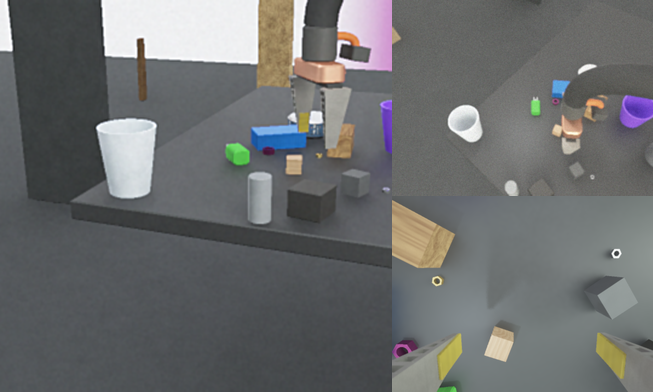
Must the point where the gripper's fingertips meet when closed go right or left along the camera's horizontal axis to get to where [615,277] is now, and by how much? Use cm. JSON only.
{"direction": "right", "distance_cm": 9.1}

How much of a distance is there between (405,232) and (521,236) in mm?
104

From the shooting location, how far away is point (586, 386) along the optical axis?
0.675 feet

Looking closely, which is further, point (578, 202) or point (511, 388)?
point (511, 388)

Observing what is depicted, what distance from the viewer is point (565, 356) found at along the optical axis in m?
0.197

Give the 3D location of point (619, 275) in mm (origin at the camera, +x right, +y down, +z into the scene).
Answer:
(113, -22, 182)

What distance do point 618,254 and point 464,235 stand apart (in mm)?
170

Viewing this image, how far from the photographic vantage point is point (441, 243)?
14.9 cm

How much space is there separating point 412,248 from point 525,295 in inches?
4.49

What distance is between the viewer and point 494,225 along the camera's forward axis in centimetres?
16.6

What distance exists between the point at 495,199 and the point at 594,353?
0.700 ft

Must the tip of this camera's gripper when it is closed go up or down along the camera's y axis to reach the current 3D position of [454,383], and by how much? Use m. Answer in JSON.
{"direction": "down", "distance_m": 0.072}

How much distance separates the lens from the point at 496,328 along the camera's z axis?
18.1 centimetres

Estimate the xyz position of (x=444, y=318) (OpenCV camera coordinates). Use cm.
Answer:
(-9.0, 2.8, 18.0)

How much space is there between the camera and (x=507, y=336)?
0.566ft

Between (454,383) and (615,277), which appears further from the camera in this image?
(454,383)

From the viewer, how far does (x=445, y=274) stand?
0.565ft

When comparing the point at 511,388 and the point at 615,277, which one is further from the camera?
the point at 511,388

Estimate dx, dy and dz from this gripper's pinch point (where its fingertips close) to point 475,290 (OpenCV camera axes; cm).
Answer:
(-5.9, -4.3, 5.1)

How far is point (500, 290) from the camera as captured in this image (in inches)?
7.01

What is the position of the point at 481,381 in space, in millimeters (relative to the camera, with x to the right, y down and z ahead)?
(-52, 110, 197)

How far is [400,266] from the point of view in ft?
0.552

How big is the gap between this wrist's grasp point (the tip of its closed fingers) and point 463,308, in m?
0.094

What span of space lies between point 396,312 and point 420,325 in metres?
0.029

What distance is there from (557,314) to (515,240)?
9.8 cm
